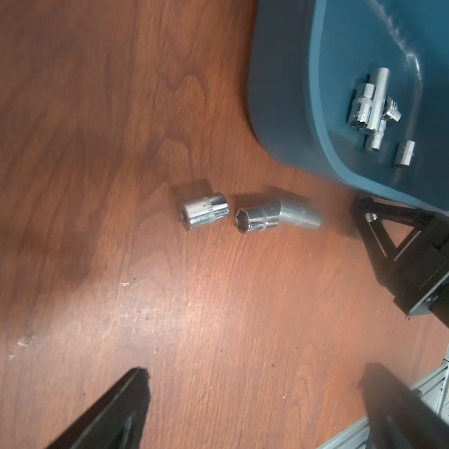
What's the remaining forward stroke to the short socket seen at column 200, row 212 (metres)? Answer in JSON.
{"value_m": 0.066}
Is the gripper lined up with the short socket seen at column 200, row 212 to within 0.03 m? Answer in JSON.
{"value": false}
